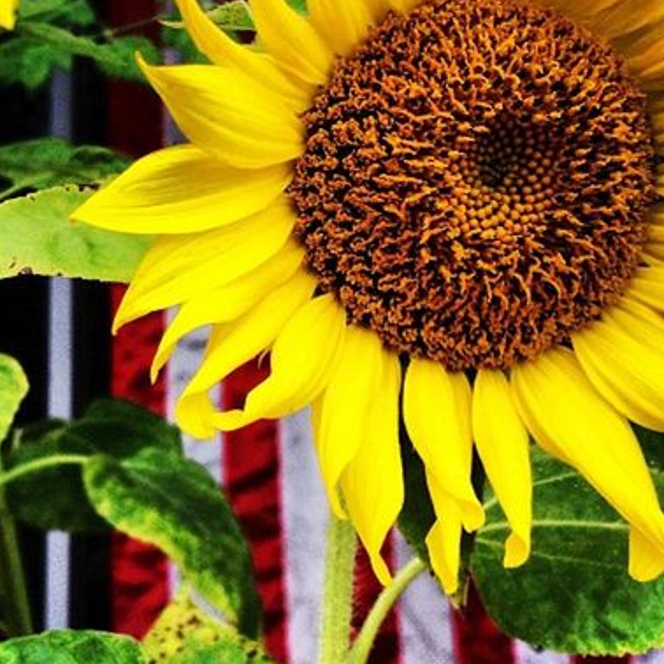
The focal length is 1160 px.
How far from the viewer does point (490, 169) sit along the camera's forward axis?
384mm

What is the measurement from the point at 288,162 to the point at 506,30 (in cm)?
8

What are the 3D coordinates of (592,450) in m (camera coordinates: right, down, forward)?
(0.08, 0.04, 0.38)

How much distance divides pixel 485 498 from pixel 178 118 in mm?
275

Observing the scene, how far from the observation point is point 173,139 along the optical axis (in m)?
1.16

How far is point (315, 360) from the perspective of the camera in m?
0.37

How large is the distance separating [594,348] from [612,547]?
11 centimetres

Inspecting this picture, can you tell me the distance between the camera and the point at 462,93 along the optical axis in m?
0.37

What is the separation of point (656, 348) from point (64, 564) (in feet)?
3.03

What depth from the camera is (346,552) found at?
449 millimetres

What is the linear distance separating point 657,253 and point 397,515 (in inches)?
5.1

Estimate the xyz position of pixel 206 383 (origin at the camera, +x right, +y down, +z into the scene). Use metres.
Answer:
(-0.04, 0.01, 0.34)

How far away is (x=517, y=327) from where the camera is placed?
1.30 feet

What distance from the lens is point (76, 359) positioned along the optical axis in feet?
3.91

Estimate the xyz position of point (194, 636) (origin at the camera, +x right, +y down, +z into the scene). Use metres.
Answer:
(-0.07, 0.16, 0.60)

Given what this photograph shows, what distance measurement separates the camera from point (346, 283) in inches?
15.2

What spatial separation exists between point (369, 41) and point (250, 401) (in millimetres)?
122

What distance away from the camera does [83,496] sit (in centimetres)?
75
